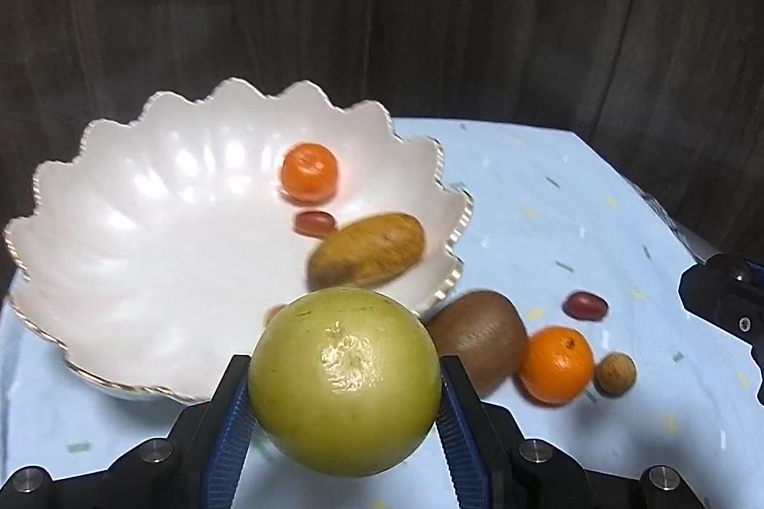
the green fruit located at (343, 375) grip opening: 1.7 in
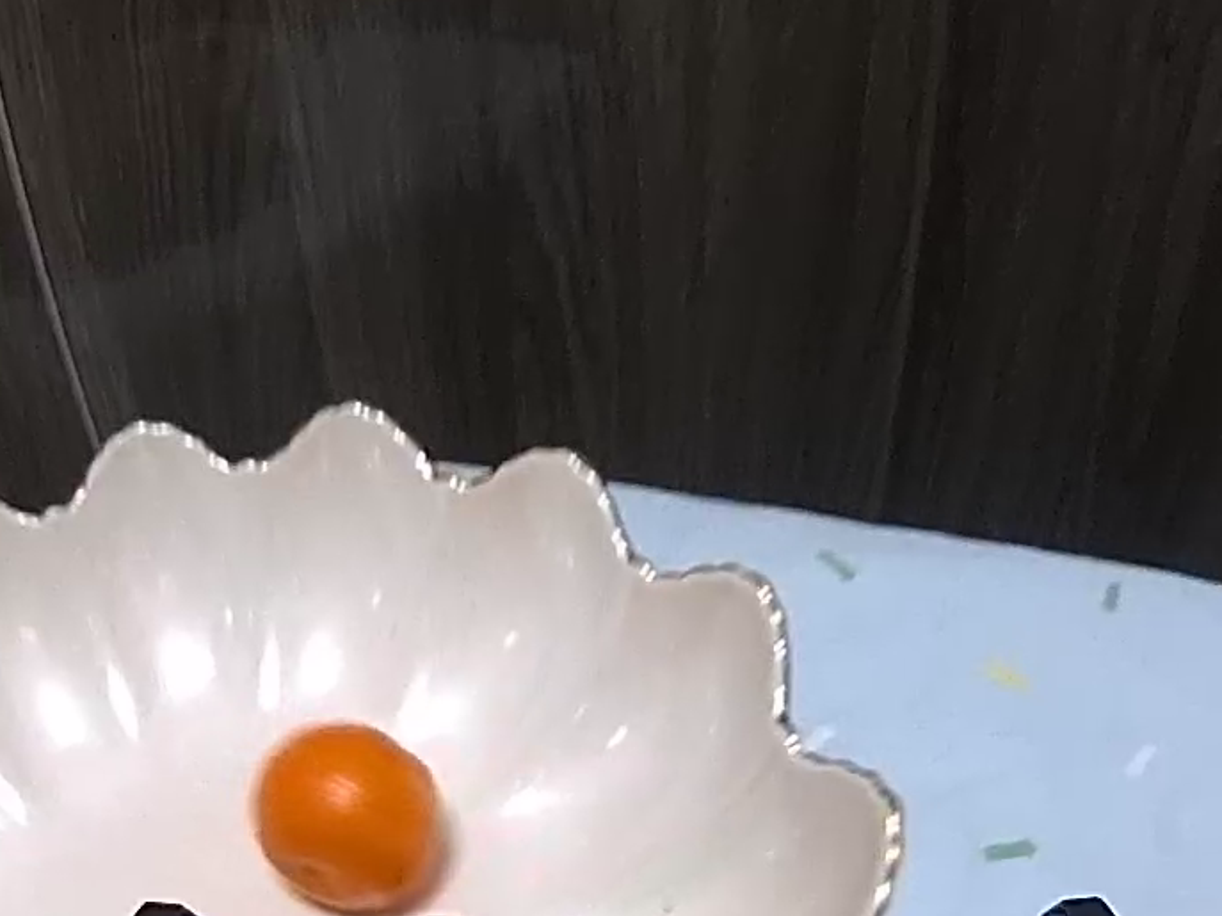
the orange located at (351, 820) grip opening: 1.7 in
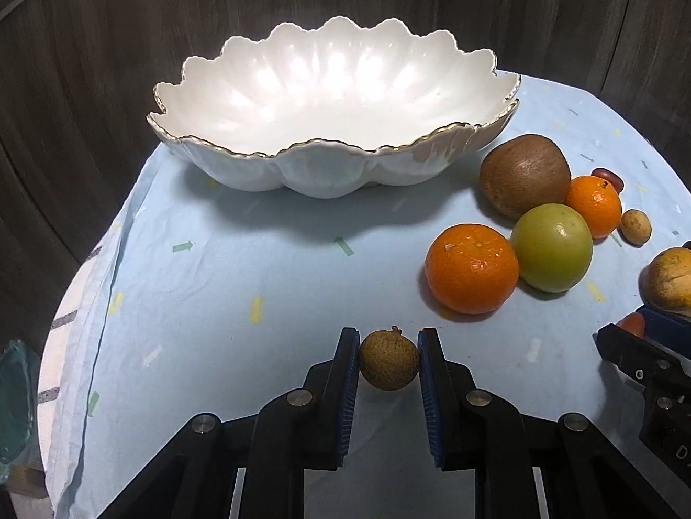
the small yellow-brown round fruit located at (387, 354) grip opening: 0.9 in
